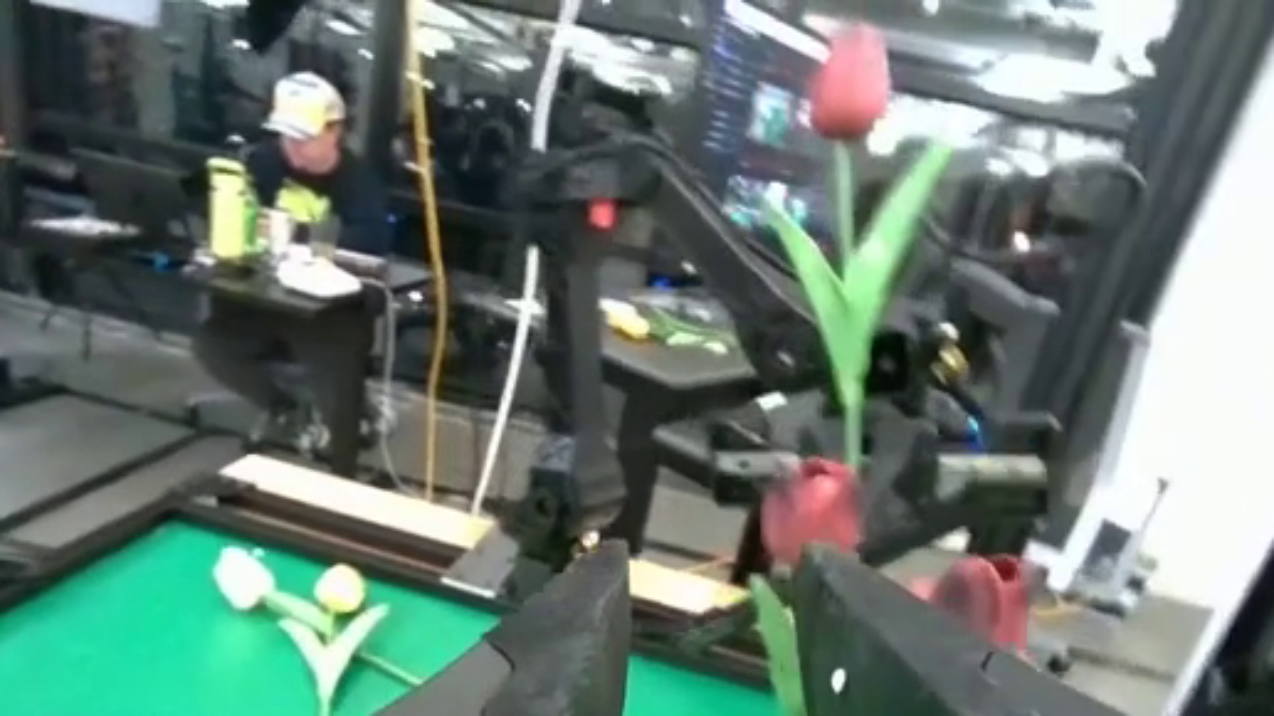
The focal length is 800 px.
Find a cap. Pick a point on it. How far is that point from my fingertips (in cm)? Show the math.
Where the fingertips would meet: at (704, 592), depth ≈ 11.0 cm
Cap: at (307, 99), depth ≈ 241.8 cm
Forward = object depth - fingertip depth = 241.8 - 11.0 = 230.8 cm
Right of the fingertips ≈ -99.0 cm
Down from the fingertips ≈ -109.1 cm
Total distance = √(forward² + right² + down²) = √(230.8² + (-99.0)² + (-109.1)²) = 273.8 cm
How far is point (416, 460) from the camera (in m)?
2.943
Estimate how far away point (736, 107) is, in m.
1.097
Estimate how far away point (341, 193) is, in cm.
260.1
